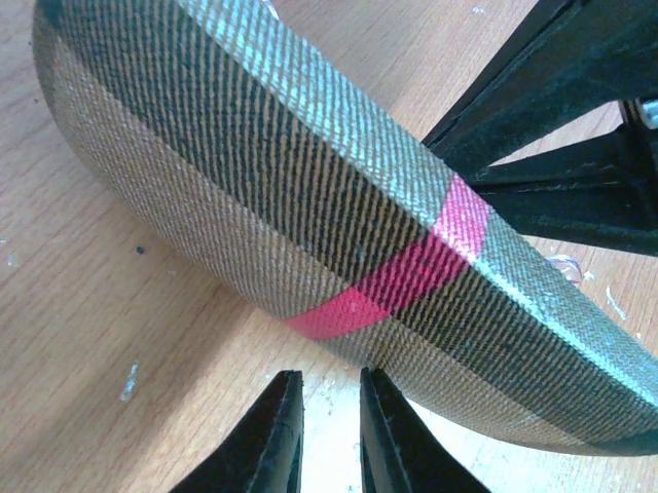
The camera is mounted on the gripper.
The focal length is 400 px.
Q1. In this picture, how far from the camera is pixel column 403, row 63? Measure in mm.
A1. roughly 173 millimetres

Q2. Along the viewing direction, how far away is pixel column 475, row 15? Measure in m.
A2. roughly 0.197 metres

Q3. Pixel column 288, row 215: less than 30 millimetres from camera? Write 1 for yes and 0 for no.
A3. 0

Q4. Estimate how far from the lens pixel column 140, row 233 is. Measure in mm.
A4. roughly 119 millimetres

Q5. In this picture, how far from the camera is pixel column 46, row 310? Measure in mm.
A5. roughly 106 millimetres

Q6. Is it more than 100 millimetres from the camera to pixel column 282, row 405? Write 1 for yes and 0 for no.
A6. 0

